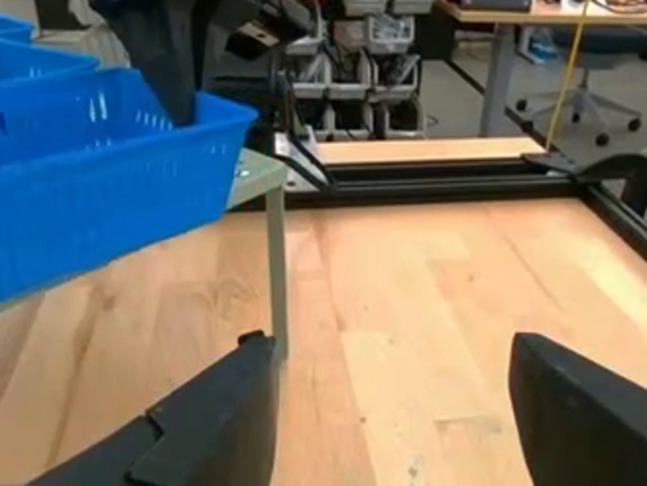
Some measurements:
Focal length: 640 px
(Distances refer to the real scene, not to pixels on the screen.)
**Question:** Any idea how far pixel column 48, row 453 is from pixel column 321, row 85?
**Answer:** 1.99 m

**Question:** Any idea how far pixel column 384, row 93 is from pixel column 378, row 40?
**Answer:** 0.19 m

**Question:** Any idea how far pixel column 616, row 91 is from pixel column 319, row 341?
**Answer:** 3.96 m

**Question:** Going by depth from the camera, is pixel column 319, row 341 the nearer one relative to pixel column 457, row 237? (Y/N)
**Answer:** Y

